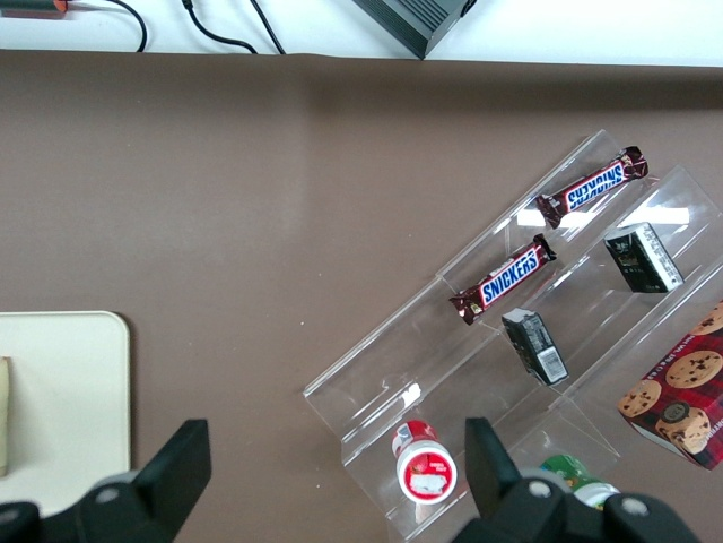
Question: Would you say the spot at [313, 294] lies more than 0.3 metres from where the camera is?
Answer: Yep

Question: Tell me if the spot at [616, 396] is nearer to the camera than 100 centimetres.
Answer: Yep

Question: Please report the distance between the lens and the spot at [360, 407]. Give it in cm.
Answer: 59.1 centimetres

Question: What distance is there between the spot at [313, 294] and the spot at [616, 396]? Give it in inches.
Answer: 15.2 inches

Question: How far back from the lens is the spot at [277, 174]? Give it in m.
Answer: 0.600 metres

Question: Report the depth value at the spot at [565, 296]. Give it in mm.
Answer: 598 millimetres

